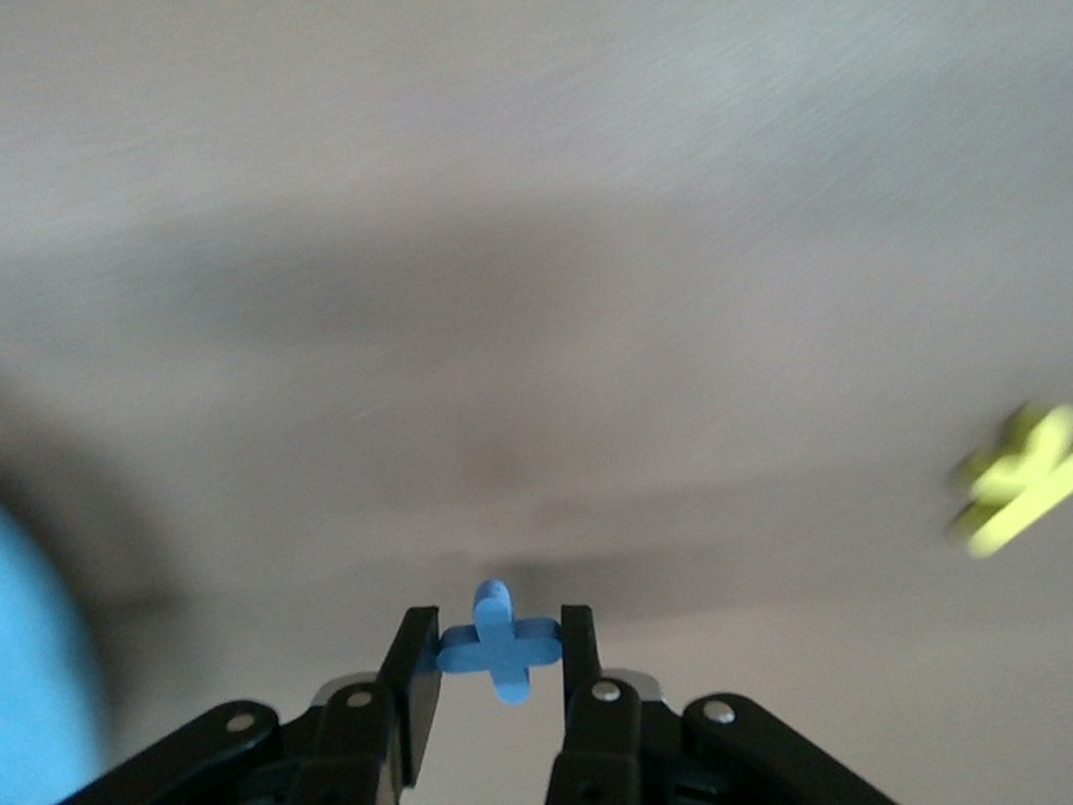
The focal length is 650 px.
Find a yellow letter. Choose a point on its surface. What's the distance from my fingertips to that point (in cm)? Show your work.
Where the fingertips would meet: at (497, 641), depth ~ 16.4 cm
Yellow letter: at (1021, 485), depth ~ 16.1 cm
Ahead = object depth - fingertip depth = 16.1 - 16.4 = -0.3 cm
Right of the fingertips ~ 13.1 cm
Down from the fingertips ~ -4.0 cm
Total distance = sqrt(ahead**2 + right**2 + down**2) = sqrt((-0.3)**2 + 13.1**2 + (-4.0)**2) = 13.7 cm
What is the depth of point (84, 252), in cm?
15.3
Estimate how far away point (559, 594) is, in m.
0.181
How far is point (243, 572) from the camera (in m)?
0.180
